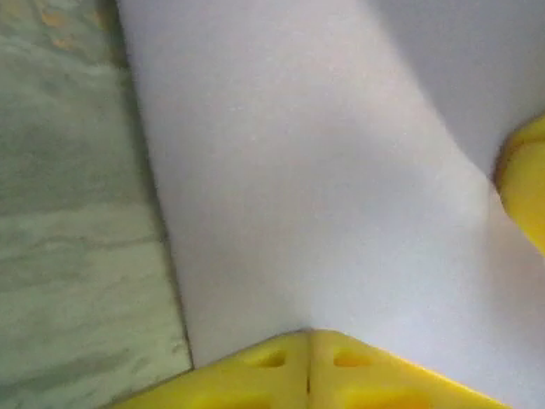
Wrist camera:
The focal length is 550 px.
How far away from the viewer does the point at 206,72 sit (millimeters)? Format: JSON
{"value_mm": 61}
Please verify whether the lens is less than 120 millimeters from the point at 199,349. Format: JSON
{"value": true}
Between the point at 457,317 and the point at 332,297, which is nearer the lens? Format: JSON
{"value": "point at 332,297"}
Which one's further back, the point at 422,172 or the point at 534,278? Format: JSON
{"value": "point at 534,278"}
distance from camera to the point at 229,11 (millimeters)? Format: JSON
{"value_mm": 60}
